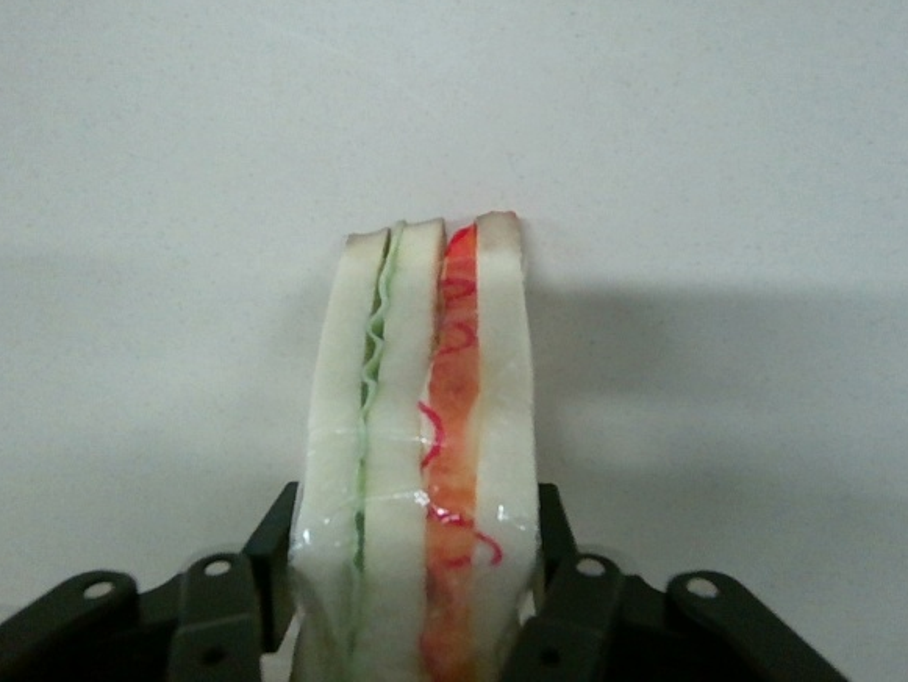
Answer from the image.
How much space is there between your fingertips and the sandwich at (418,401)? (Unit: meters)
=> Approximately 0.052 metres.
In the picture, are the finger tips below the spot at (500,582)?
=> No.
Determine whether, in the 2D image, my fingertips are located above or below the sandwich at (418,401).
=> Below.
